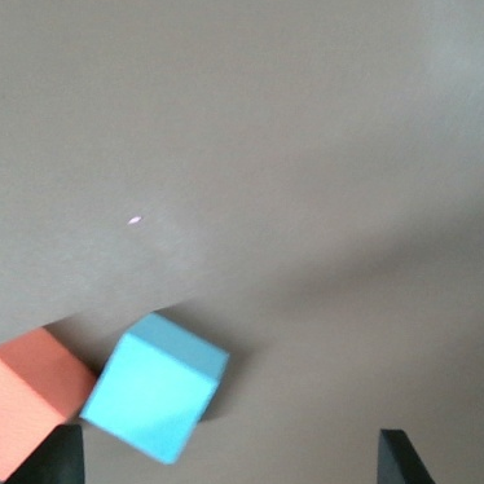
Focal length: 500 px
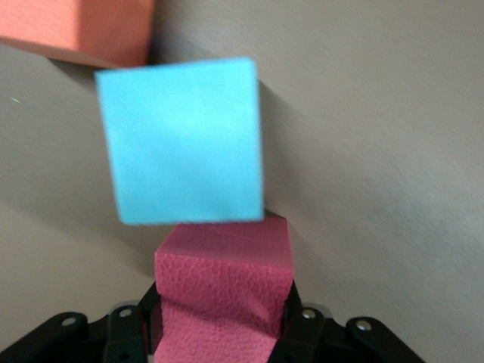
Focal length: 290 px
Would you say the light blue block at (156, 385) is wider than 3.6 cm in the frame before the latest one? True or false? True.
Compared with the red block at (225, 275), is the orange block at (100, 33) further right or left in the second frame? left
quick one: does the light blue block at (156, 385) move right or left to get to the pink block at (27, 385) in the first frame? left
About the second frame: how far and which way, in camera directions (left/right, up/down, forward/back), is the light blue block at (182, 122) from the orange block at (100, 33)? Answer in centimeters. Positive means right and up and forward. (3.4, -3.7, -0.5)
